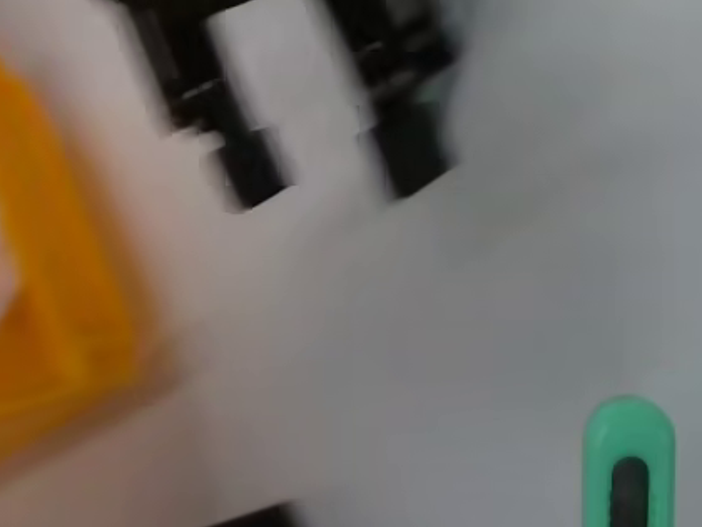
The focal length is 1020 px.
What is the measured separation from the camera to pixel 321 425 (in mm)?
342

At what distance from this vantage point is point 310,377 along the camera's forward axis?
0.345 metres

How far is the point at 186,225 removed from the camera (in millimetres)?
370

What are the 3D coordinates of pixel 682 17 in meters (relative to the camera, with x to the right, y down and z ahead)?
(0.097, -0.072, 0.299)

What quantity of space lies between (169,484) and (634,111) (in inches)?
8.07

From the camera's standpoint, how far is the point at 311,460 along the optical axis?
0.343m

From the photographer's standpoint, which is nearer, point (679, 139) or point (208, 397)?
point (679, 139)

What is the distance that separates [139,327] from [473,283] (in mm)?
130

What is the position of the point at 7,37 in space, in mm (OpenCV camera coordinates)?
(-135, -89, 410)

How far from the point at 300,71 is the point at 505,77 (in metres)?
0.074

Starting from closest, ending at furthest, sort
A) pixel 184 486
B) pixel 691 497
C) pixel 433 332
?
pixel 691 497, pixel 433 332, pixel 184 486

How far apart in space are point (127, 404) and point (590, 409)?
171mm

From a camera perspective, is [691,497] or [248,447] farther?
[248,447]

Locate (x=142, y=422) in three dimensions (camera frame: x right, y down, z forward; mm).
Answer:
(-76, 58, 374)

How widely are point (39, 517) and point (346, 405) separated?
0.455ft

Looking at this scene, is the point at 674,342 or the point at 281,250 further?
the point at 281,250

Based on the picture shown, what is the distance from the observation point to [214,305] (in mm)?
363

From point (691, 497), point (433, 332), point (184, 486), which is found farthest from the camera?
point (184, 486)

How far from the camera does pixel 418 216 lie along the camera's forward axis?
0.331 meters

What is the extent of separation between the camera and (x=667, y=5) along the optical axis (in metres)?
0.301

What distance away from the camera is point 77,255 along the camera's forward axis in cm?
36.4

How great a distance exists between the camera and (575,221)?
308 mm

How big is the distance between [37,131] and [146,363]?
0.096 meters
